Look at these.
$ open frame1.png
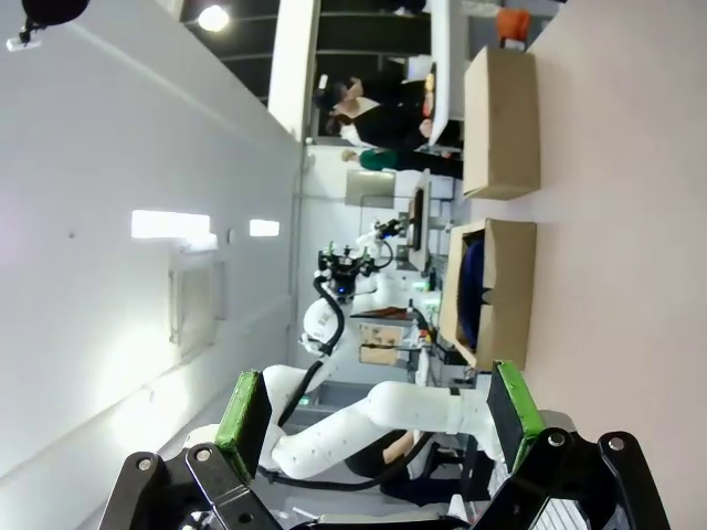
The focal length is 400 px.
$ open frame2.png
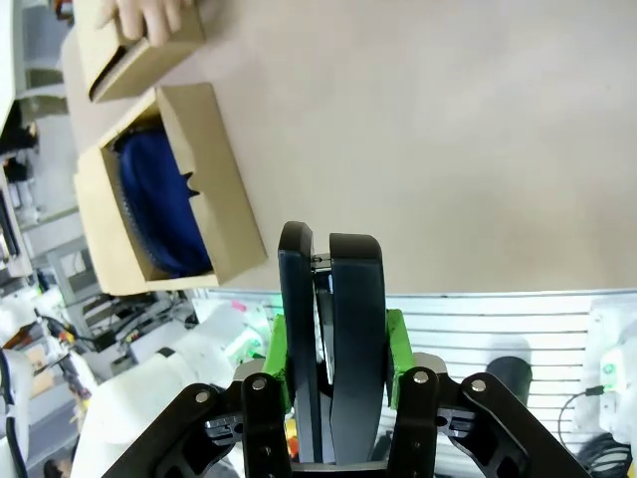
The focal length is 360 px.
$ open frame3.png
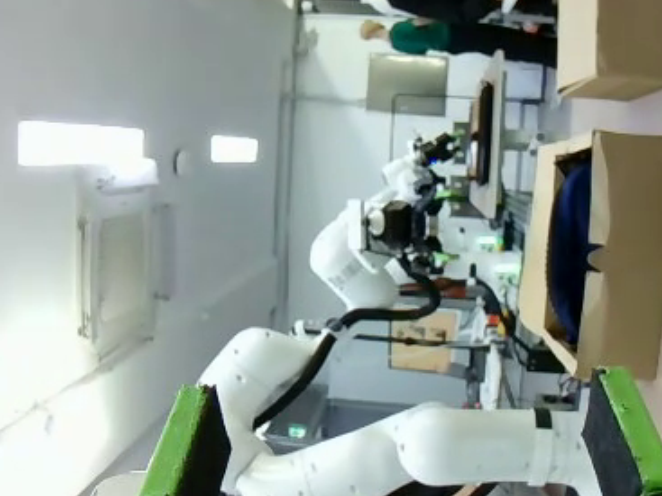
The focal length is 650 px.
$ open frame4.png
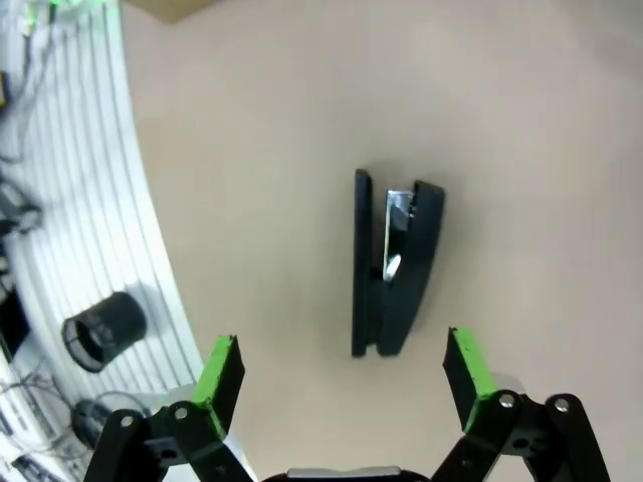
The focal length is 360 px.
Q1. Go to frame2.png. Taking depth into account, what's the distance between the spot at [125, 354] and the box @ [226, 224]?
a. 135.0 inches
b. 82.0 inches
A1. b

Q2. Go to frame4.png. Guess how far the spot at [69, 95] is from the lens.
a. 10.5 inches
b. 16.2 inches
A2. b

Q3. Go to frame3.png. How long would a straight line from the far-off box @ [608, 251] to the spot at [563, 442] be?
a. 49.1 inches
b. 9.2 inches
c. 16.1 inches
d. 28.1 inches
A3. c

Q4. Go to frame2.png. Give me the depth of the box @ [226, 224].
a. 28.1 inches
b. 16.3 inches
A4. b

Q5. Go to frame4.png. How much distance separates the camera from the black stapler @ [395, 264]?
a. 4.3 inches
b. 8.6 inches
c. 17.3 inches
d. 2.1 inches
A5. b

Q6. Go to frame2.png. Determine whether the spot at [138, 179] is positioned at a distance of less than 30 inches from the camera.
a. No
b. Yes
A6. b

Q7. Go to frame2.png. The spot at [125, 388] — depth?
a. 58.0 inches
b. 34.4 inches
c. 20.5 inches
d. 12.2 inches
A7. c

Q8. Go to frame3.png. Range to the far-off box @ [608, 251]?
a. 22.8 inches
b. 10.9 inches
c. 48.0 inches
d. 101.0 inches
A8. a

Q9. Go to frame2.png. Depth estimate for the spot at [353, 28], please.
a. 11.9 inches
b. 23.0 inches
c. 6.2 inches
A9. a

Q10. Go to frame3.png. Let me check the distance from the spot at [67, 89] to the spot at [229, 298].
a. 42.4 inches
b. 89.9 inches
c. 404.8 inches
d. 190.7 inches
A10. b

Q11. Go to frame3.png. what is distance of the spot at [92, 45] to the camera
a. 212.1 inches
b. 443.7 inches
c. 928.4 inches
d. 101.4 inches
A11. d

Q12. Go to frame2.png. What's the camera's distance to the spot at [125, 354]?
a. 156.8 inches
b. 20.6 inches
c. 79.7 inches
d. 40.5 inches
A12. c

